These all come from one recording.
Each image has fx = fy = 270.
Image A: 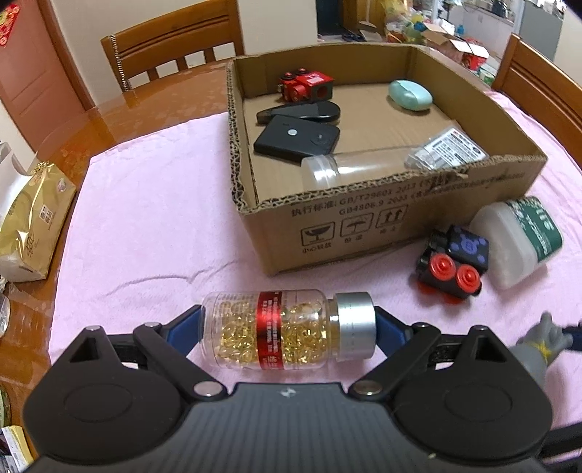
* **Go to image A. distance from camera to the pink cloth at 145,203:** 0.24 m
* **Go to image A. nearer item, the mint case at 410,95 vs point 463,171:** point 463,171
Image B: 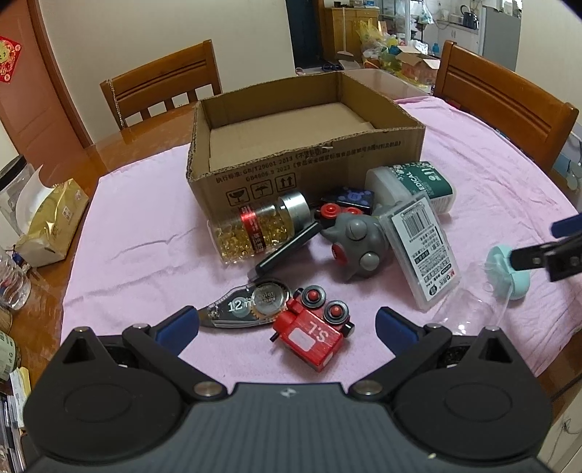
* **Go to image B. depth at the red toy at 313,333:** 0.18 m
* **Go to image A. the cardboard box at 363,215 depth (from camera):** 0.15 m
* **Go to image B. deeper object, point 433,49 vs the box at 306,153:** point 433,49
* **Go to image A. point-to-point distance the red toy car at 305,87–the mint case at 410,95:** 0.12 m
